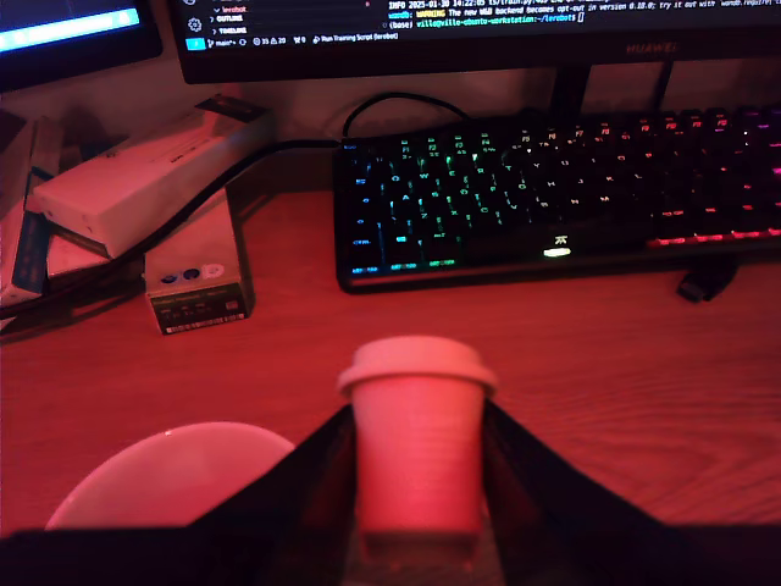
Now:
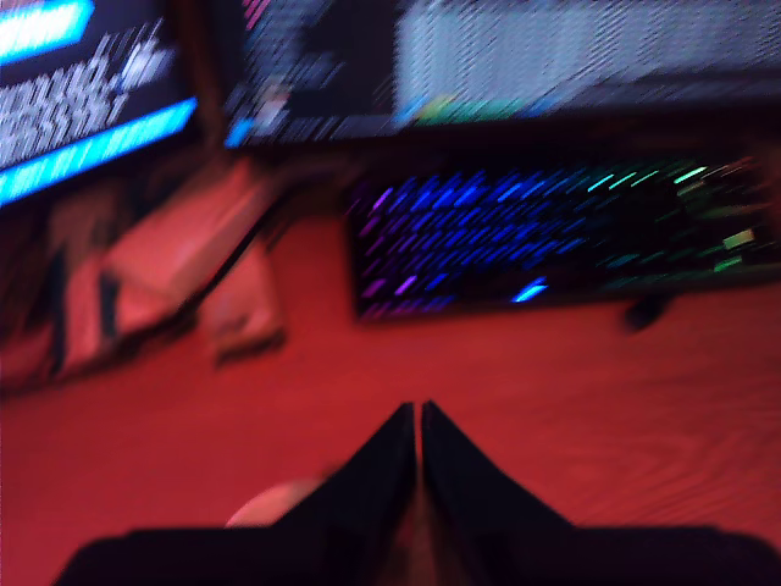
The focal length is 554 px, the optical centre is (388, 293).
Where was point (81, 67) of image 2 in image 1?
out of view
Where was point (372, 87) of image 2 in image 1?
out of view
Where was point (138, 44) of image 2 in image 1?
out of view
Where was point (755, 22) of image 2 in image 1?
out of view
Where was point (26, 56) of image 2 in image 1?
out of view
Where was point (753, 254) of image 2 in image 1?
out of view
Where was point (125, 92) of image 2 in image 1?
out of view
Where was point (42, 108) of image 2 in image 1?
out of view
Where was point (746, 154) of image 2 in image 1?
out of view
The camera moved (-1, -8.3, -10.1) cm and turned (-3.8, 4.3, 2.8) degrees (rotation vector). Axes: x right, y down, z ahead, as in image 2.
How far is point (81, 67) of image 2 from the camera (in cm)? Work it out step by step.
In image 1: out of view, so can't triangulate
Estimated depth ≈ 36.4 cm
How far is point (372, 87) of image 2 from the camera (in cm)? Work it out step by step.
In image 1: out of view, so can't triangulate
Estimated depth ≈ 39.0 cm
